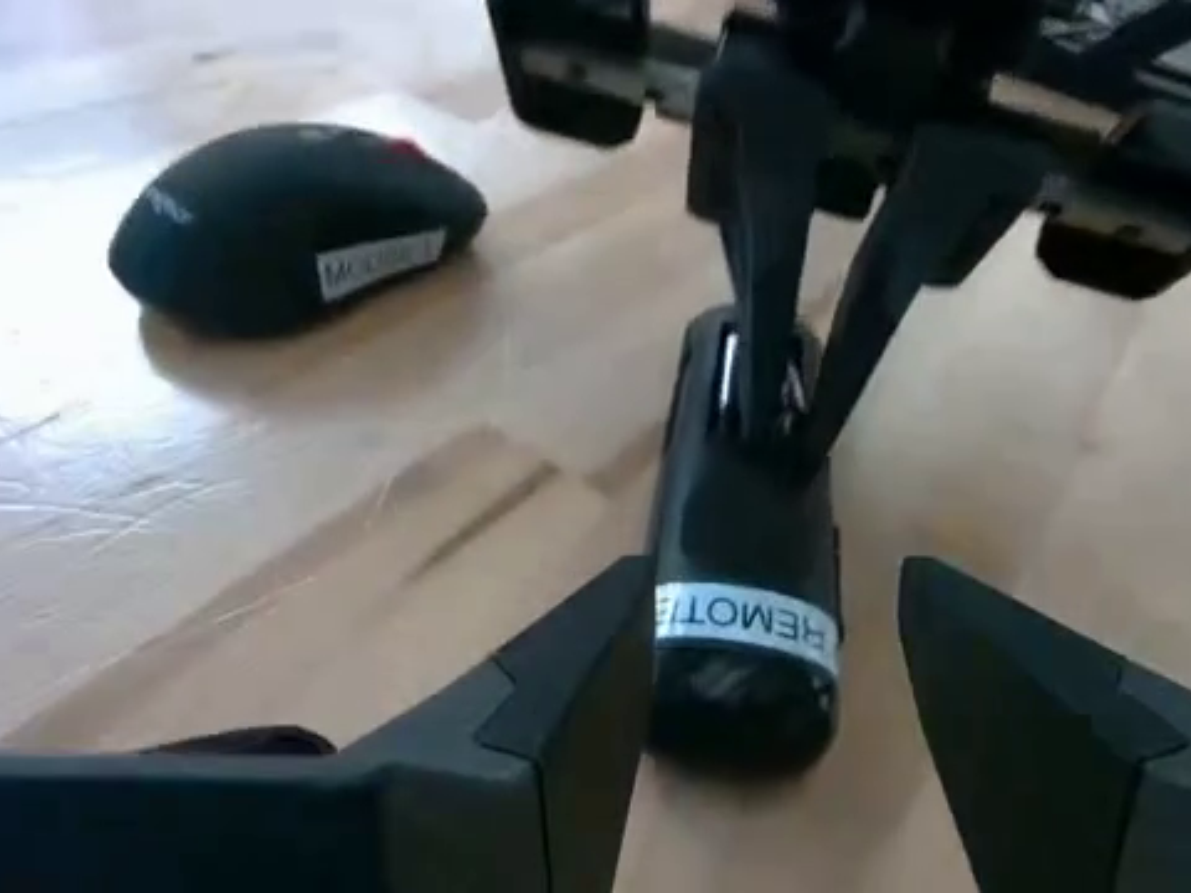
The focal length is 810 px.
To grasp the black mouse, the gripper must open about 2 inches.
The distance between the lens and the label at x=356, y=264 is 9 inches.
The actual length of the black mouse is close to 3 inches.
